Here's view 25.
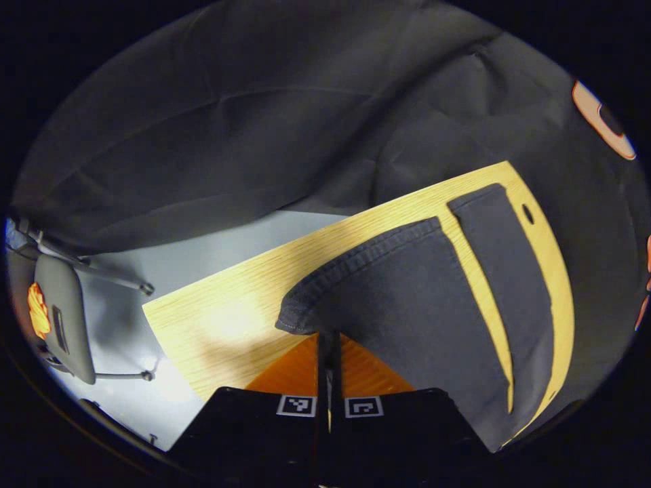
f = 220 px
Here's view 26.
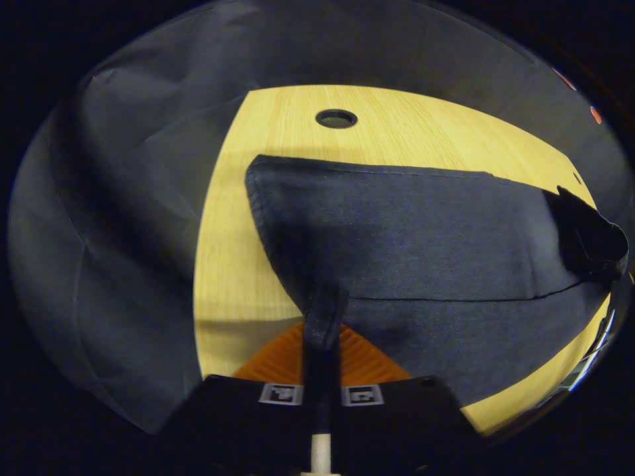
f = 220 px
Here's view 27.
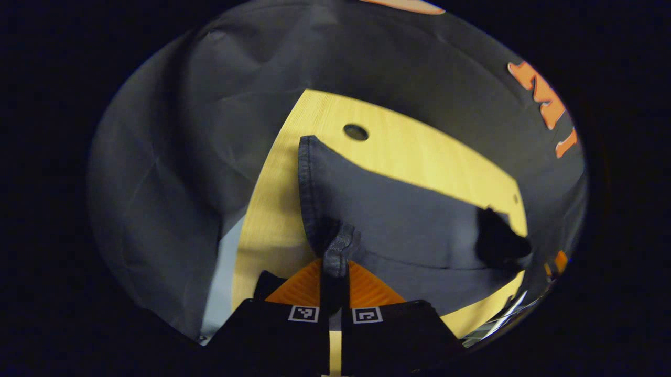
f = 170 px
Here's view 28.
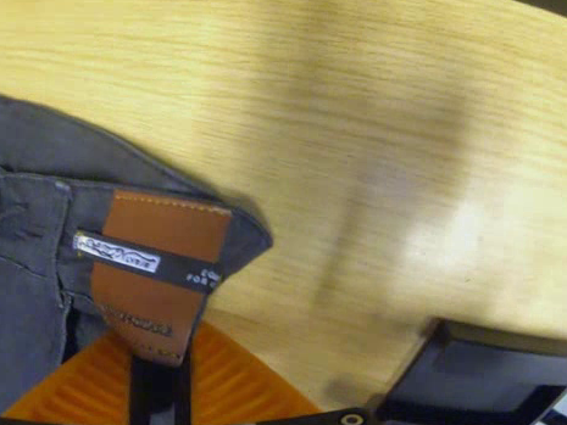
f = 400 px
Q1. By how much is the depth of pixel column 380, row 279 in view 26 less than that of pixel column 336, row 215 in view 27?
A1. 0.039 m

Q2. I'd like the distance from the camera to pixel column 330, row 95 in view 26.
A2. 0.270 m

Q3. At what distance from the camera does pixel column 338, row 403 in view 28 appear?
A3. 0.135 m

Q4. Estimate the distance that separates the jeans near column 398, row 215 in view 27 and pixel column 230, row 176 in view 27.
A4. 0.679 m

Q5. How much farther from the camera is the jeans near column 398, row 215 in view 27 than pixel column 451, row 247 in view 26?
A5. 0.062 m

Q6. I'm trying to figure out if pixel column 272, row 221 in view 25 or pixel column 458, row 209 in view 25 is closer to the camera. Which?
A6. pixel column 458, row 209 in view 25

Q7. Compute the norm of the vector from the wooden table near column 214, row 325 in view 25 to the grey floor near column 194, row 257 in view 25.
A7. 0.923 m

